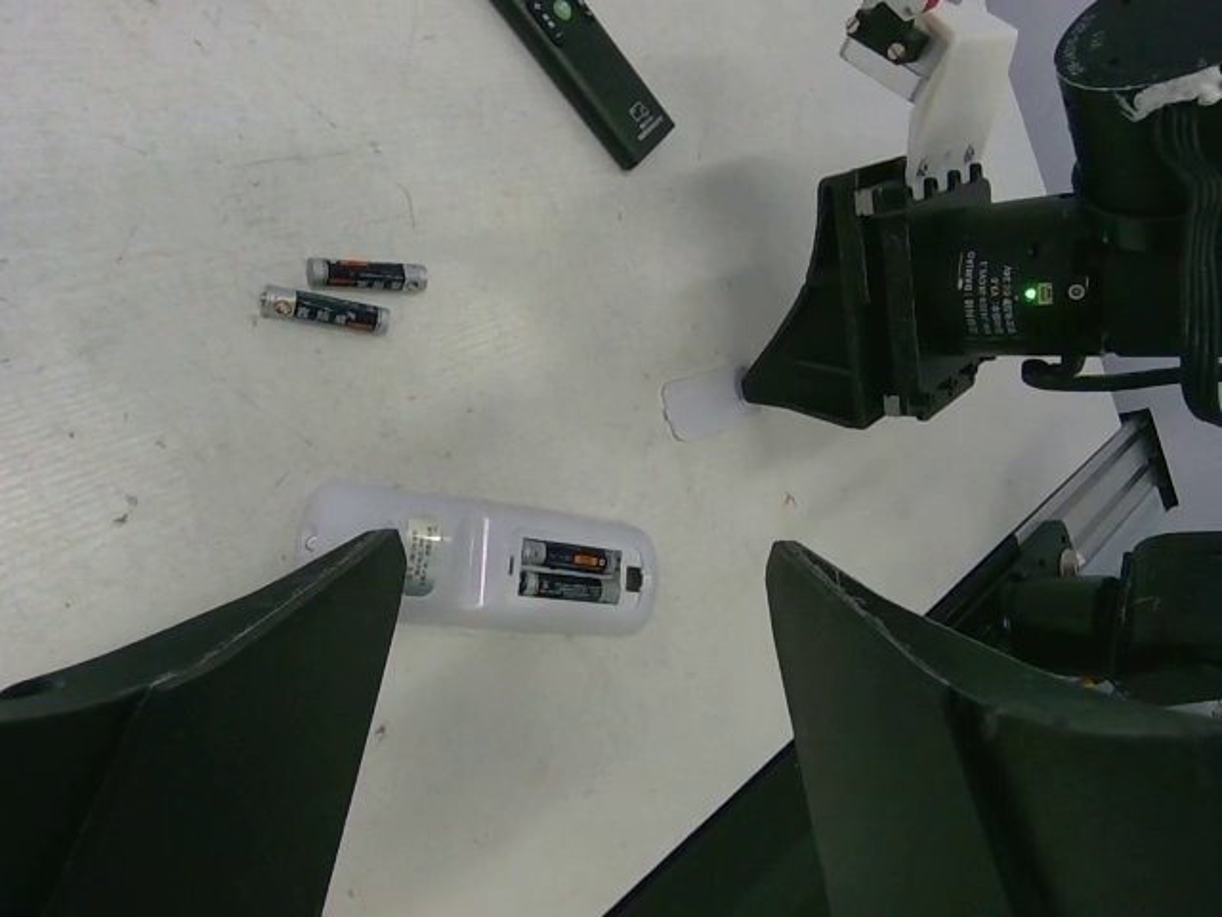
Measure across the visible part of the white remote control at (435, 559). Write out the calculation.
Actual size ~ 13.8 cm
Endpoints: (297, 540), (654, 590)
Apparent size = sqrt((654 - 297)**2 + (590 - 540)**2) = 360 px
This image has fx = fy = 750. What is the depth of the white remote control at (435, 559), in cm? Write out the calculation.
Distance = focal length * actual size / apparent size = 750 * 13.8 / 360 = 28.8 cm
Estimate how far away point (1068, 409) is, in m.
0.587
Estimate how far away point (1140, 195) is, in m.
0.208
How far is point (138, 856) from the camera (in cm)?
6.9
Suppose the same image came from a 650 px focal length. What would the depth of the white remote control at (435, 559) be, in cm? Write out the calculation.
Distance = focal length * actual size / apparent size = 650 * 13.8 / 360 = 24.9 cm
